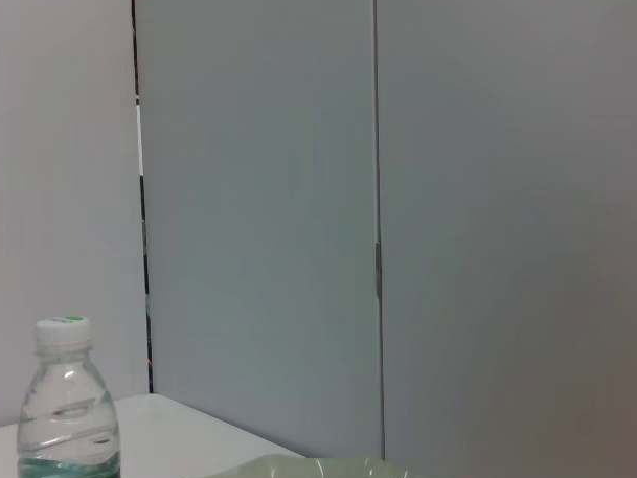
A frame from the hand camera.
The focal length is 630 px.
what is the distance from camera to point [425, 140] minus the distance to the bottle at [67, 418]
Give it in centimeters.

Roughly 11.6 cm farther from the camera.

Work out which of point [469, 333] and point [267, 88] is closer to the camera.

Should be point [469, 333].

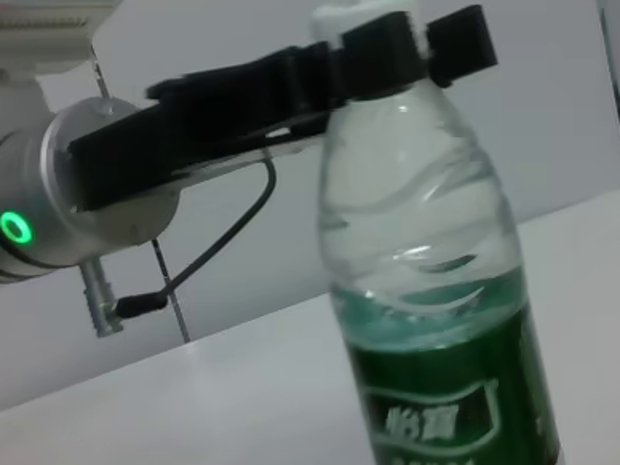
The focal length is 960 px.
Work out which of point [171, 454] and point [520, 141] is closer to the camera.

Should be point [171, 454].

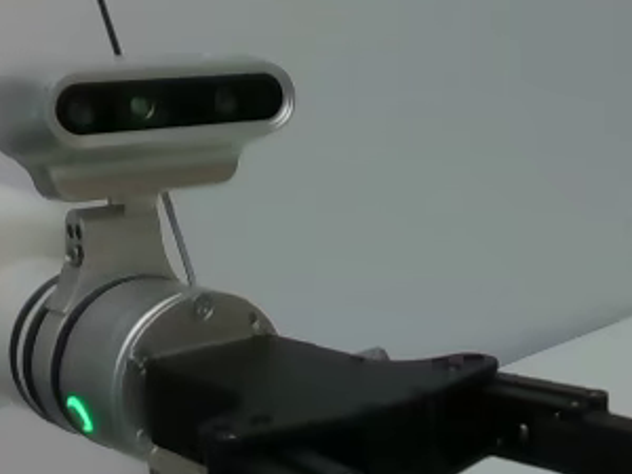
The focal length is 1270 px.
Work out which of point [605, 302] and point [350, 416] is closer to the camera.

Should be point [350, 416].

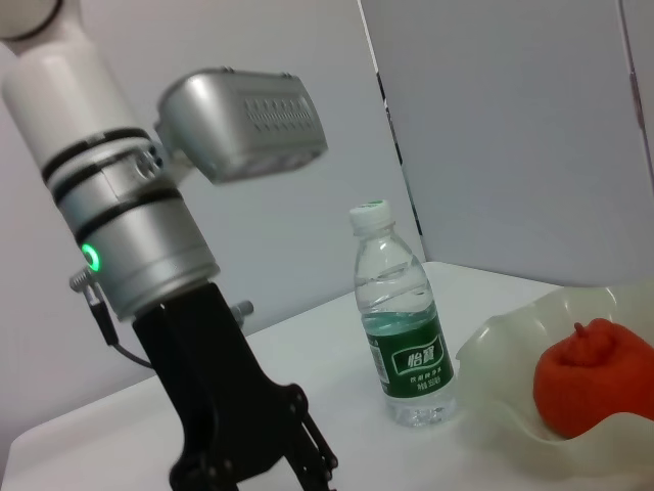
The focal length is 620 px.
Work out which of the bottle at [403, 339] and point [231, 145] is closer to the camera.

Should be point [231, 145].

